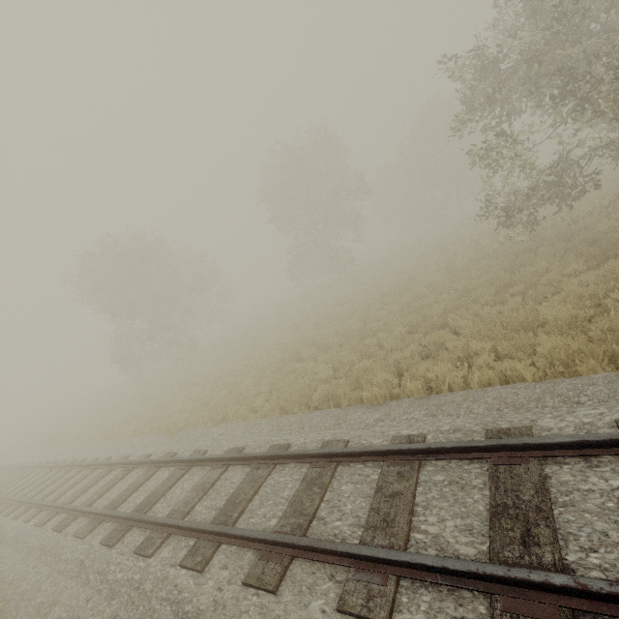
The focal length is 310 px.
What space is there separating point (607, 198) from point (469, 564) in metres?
18.2

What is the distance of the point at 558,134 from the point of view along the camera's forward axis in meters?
10.8

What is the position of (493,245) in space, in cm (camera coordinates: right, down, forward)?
(930, -325, 1562)

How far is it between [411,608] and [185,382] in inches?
696

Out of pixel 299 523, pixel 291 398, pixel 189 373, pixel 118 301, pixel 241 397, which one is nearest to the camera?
pixel 299 523

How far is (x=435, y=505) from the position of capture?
12.0 feet

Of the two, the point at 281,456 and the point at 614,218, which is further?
the point at 614,218

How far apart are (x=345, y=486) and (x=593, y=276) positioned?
880cm

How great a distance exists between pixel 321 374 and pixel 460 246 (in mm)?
14059

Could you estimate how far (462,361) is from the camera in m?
7.73

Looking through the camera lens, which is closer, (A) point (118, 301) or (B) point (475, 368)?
(B) point (475, 368)

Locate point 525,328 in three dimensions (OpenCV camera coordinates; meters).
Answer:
(5.03, 0.44, 7.20)

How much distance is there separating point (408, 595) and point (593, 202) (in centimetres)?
1881

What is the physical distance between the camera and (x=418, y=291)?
581 inches

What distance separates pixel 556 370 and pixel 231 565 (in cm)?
596

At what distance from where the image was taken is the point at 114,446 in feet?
41.1

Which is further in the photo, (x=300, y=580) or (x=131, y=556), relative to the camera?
(x=131, y=556)

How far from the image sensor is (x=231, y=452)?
23.3 ft

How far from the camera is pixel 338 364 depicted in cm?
997

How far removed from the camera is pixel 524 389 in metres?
5.08

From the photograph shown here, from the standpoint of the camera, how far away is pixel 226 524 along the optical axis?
192 inches

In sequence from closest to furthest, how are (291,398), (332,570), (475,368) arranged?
(332,570) → (475,368) → (291,398)
